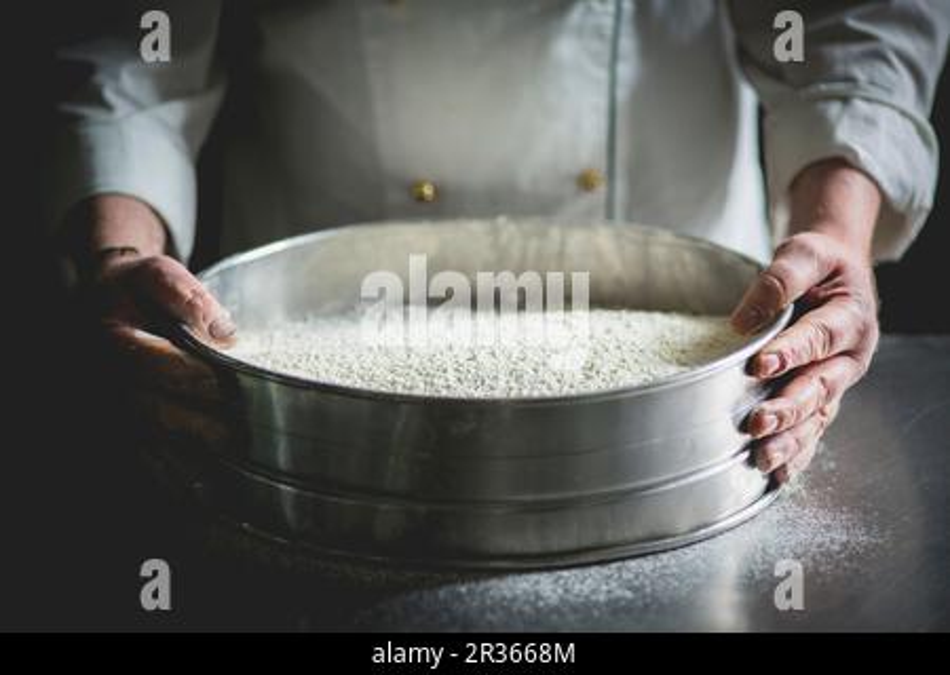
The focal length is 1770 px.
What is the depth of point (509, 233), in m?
1.246
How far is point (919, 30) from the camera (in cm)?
130.1
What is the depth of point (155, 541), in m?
1.026
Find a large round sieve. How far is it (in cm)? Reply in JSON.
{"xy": [482, 444], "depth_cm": 93.9}
